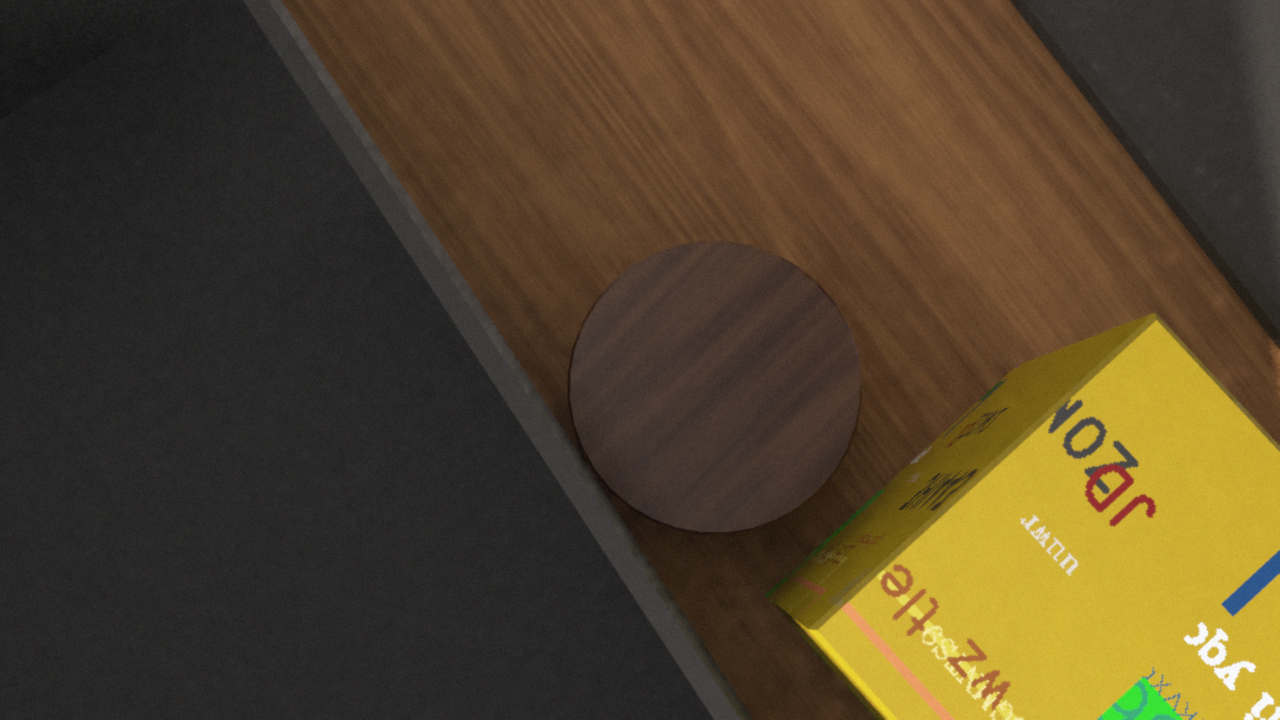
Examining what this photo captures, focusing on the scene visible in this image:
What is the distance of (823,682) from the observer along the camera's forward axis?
0.33 meters

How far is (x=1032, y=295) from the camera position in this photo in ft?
1.09

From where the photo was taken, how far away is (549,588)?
12.79 inches

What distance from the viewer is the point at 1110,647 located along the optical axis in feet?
0.77

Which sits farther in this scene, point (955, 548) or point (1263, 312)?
point (1263, 312)

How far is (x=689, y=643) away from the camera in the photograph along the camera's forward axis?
24.8cm

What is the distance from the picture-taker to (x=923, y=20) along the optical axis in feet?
1.10

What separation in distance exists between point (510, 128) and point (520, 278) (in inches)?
1.13

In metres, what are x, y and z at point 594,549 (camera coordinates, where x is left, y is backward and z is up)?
(0.008, -0.326, -0.035)

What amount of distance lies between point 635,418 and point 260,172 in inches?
3.54

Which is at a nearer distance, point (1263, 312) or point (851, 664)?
point (851, 664)

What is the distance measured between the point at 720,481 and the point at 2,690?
5.47 inches

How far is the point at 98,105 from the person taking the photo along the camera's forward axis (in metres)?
0.33

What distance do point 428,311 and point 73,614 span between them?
0.281 ft

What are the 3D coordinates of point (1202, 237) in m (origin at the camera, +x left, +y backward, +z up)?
(-0.104, -0.326, 0.023)

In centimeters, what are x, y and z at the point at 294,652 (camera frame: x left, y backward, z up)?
(6.3, -32.4, -5.4)

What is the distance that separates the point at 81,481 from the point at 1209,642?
202 millimetres

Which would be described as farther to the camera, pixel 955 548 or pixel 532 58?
pixel 532 58

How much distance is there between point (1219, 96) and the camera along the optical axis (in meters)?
0.33

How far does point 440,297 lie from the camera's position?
0.826ft

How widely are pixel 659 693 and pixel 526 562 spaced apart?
0.112ft
